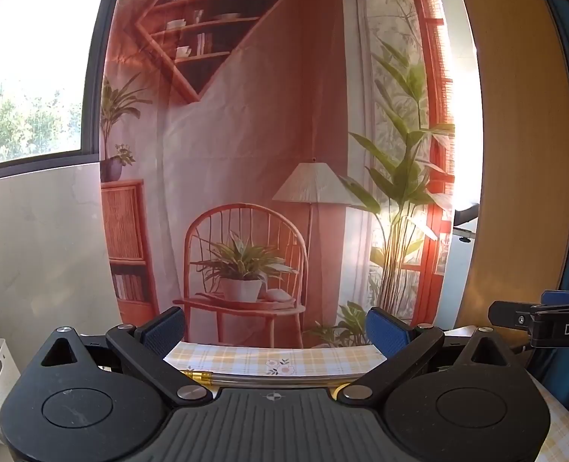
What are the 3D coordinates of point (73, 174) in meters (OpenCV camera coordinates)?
(-0.938, -0.265, 0.981)

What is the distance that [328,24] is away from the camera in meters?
0.721

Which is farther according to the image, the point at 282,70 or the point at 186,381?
the point at 282,70

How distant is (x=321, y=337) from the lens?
0.970m

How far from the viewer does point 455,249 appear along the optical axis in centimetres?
106.6

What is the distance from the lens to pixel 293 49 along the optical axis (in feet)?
2.461

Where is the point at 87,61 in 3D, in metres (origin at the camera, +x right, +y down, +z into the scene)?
(-1.043, -0.933, 1.025)

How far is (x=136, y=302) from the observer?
0.973m

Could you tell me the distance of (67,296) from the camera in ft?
3.313

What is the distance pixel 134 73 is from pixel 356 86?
772mm

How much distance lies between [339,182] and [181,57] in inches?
26.61

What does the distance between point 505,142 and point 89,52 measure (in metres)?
1.874

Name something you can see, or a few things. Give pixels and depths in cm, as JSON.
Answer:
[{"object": "yellow-and-white checked cloth", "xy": [280, 359], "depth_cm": 61.1}]

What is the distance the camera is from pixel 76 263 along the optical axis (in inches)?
41.05

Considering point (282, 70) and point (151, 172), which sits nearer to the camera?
point (282, 70)

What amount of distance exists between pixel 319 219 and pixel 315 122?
0.985 ft

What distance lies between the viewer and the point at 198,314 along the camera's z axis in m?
0.975

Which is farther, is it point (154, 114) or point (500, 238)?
point (154, 114)
